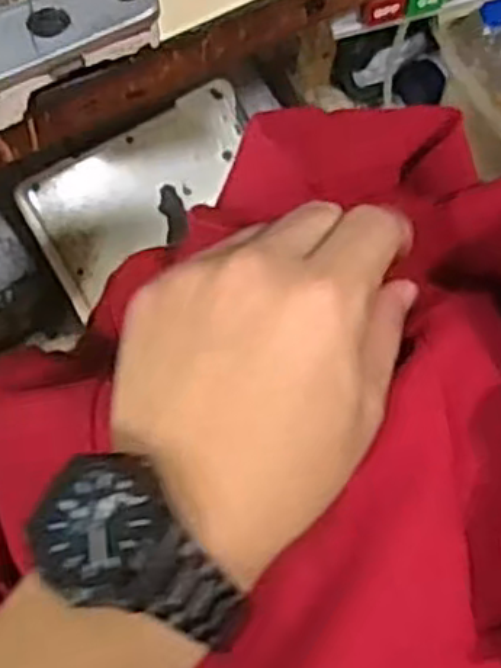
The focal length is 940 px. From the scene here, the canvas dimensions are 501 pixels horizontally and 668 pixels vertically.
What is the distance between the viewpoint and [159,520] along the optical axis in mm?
281

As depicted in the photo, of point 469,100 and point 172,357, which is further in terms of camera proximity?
point 469,100

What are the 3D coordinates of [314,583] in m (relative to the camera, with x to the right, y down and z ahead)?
(0.023, 0.088, 0.357)

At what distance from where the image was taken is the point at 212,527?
0.292 m

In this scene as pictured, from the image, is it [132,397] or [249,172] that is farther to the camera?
[249,172]

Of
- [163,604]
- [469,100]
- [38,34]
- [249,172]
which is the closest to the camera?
[38,34]

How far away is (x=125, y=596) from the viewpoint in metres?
0.277

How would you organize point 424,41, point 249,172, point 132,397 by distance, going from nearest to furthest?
point 132,397, point 249,172, point 424,41

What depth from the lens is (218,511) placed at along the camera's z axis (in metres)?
0.292

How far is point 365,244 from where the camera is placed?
11.84 inches

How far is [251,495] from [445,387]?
0.293ft

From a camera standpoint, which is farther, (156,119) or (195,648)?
(156,119)

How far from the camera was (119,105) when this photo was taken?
382 millimetres

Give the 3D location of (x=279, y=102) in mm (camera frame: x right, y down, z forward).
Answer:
(38, -301, 1198)

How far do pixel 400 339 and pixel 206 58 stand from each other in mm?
143

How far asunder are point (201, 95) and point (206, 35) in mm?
655

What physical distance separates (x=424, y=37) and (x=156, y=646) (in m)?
0.966

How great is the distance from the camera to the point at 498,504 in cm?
34.5

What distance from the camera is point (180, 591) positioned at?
282mm

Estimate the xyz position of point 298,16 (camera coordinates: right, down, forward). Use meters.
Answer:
(0.021, -0.137, 0.393)

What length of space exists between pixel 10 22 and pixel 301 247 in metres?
0.113

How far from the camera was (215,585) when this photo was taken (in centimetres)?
28.6
